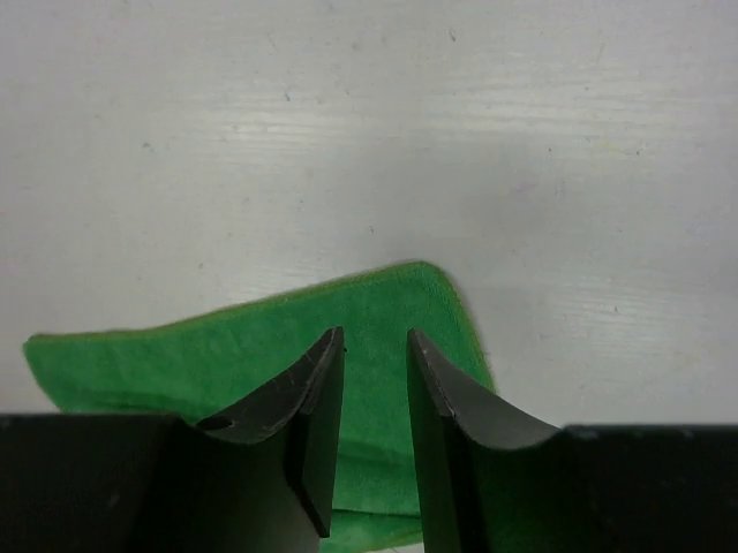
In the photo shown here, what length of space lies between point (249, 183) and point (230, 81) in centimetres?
5.1

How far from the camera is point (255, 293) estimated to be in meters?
0.253

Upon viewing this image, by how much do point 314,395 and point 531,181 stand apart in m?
0.157

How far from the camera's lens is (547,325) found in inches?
8.68

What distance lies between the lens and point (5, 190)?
274mm

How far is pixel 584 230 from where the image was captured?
205mm

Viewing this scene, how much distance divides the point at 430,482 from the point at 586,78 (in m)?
0.180

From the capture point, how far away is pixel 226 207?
243 millimetres

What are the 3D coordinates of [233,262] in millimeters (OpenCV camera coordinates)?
(-80, -12, 251)

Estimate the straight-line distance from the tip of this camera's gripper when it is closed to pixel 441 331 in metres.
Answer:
0.089

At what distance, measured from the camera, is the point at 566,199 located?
0.203 metres

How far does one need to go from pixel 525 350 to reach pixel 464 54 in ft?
0.465

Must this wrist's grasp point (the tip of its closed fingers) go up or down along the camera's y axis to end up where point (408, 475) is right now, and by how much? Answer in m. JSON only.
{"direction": "down", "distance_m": 0.089}

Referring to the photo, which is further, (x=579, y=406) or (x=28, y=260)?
(x=28, y=260)

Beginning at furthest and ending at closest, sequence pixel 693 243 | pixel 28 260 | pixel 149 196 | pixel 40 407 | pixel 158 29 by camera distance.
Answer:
pixel 40 407, pixel 28 260, pixel 149 196, pixel 158 29, pixel 693 243

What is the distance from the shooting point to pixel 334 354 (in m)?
0.120

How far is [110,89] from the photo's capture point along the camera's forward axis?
0.240 meters

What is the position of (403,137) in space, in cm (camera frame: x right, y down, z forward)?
(1.2, -6.8, 21.2)

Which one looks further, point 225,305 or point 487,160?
point 225,305

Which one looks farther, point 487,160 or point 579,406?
point 579,406

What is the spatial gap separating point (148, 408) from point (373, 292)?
17.8 cm

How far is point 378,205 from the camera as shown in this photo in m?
0.224

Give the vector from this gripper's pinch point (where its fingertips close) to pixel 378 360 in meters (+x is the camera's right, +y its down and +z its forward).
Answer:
(0.002, 0.023, 0.095)

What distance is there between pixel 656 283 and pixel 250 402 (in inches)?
7.58

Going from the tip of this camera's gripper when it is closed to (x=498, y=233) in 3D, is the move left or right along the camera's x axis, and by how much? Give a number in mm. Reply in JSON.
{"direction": "right", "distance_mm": 58}

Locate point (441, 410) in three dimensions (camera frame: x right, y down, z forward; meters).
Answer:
(0.011, 0.023, 0.080)

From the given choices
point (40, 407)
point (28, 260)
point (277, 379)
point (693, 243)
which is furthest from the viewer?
point (40, 407)
